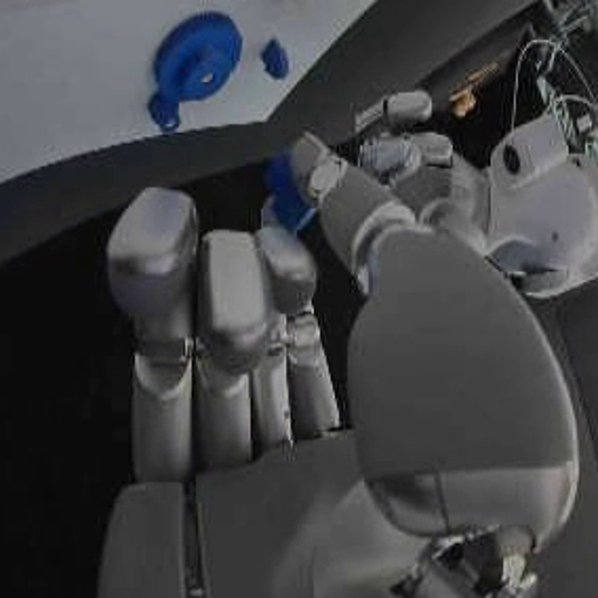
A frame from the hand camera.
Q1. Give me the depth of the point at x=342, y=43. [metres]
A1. Somewhere near 0.265 metres.

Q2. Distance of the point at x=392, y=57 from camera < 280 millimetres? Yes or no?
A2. No.

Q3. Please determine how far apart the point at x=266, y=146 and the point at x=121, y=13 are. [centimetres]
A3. The distance is about 34.3 centimetres.

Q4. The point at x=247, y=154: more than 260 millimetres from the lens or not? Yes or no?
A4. Yes.

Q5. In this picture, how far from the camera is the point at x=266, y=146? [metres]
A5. Close to 0.429 metres.

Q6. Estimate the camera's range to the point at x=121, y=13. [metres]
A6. I'd say 0.099 metres.

